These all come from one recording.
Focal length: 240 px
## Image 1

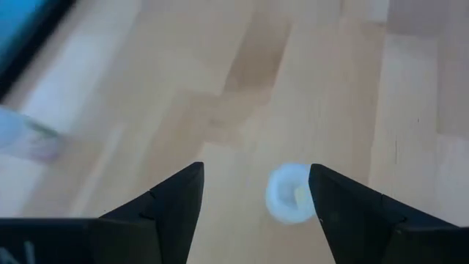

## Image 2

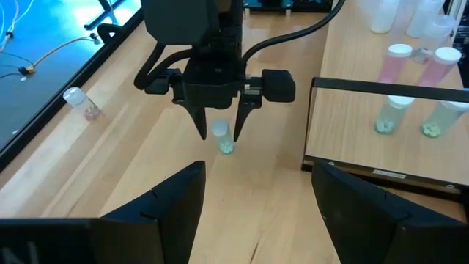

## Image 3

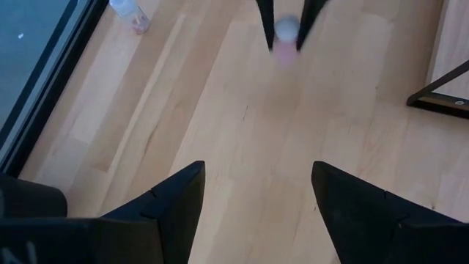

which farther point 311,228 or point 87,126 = Point 87,126
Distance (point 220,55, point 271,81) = 3.6 inches
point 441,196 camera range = 11.0 inches
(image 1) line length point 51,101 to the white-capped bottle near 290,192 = 10.8 inches
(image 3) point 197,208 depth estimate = 3.8 inches
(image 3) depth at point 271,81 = 13.8 inches
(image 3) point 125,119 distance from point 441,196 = 17.3 inches
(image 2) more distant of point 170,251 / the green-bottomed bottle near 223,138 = The green-bottomed bottle near 223,138
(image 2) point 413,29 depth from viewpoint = 16.1 inches
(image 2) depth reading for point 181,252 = 3.1 inches
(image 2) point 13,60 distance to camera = 97.0 inches
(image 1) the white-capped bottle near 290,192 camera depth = 7.4 inches
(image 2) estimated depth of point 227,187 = 13.8 inches
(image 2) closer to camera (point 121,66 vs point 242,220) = Point 242,220
